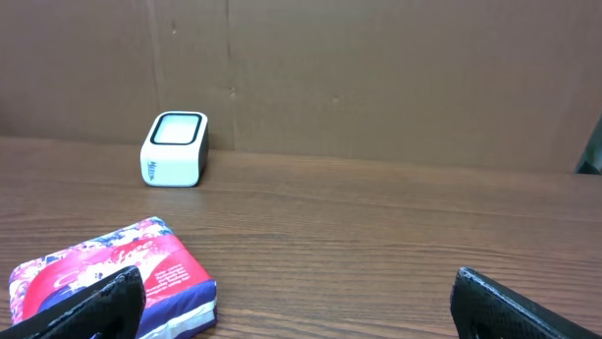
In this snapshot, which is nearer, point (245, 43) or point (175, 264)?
point (175, 264)

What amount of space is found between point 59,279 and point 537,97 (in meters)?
0.73

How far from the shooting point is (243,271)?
1.141 feet

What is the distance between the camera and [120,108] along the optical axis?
24.88 inches

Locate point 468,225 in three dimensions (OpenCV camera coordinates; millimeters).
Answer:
(235, 78, 448)

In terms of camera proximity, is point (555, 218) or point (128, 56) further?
point (128, 56)

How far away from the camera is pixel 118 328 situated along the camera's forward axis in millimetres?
82

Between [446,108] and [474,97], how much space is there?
5.1 centimetres

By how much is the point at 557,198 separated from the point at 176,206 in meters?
0.61

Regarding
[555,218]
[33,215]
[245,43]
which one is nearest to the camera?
[33,215]

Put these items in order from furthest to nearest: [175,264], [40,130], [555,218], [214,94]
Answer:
[40,130] → [214,94] → [555,218] → [175,264]

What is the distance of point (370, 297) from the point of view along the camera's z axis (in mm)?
325

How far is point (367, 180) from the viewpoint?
0.56m

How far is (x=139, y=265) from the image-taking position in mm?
269

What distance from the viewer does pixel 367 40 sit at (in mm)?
547

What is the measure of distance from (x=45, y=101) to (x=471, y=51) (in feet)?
2.70

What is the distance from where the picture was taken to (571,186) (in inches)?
22.69

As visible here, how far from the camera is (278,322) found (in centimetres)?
29.3

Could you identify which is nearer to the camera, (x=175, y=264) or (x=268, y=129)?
(x=175, y=264)

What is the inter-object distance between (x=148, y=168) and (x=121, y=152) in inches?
7.10

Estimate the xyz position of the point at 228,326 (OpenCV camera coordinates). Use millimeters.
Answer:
(-66, 142, 286)

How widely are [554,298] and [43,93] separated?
0.89m

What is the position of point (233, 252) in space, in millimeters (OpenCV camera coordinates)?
(-80, 97, 375)
